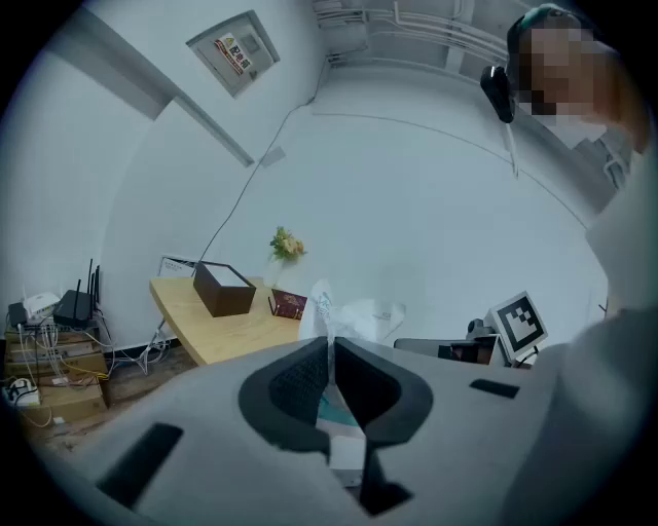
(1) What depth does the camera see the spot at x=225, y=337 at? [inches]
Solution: 12.3 in, roughly.
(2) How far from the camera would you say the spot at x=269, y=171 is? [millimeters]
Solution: 1016 mm or so.
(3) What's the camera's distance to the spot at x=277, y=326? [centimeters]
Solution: The camera is 47.2 cm from the spot at x=277, y=326.
